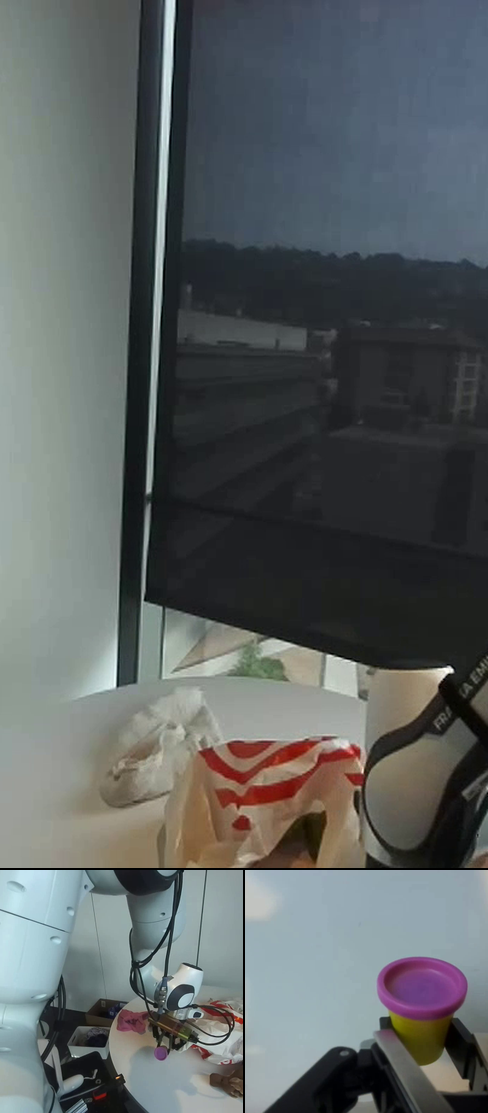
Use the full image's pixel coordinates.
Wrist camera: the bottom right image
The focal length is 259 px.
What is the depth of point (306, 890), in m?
0.205
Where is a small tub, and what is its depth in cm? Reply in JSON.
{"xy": [423, 991], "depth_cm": 13.6}
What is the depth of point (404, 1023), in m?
0.131
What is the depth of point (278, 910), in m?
0.204
